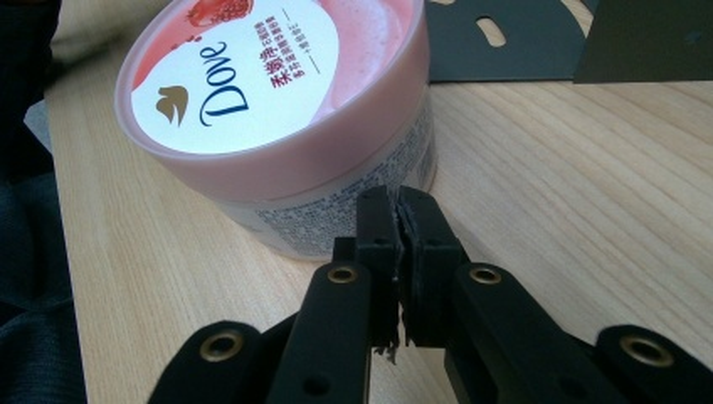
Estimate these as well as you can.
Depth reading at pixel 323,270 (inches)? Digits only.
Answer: 2.9
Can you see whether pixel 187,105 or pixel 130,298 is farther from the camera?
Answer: pixel 130,298
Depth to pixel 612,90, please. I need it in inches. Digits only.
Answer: 5.8
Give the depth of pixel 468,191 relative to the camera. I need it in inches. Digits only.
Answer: 5.6
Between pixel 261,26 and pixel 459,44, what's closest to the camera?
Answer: pixel 261,26
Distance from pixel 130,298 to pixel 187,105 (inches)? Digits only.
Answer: 4.1
